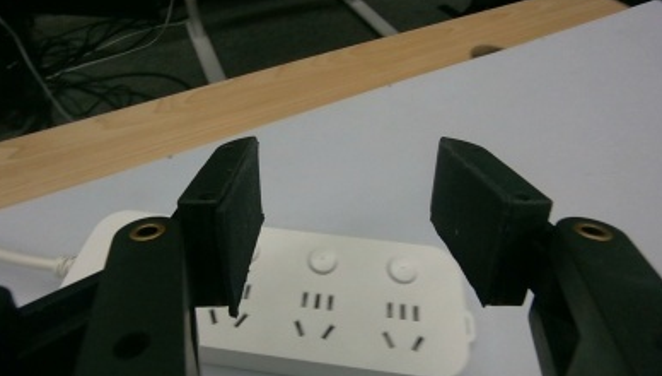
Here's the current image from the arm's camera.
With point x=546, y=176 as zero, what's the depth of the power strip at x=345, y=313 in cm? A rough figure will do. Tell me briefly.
Estimated -10 cm.
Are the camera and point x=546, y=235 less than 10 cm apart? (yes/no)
yes
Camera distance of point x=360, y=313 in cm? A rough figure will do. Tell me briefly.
Close to 18 cm.
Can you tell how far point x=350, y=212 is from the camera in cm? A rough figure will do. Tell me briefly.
Depth: 26 cm.
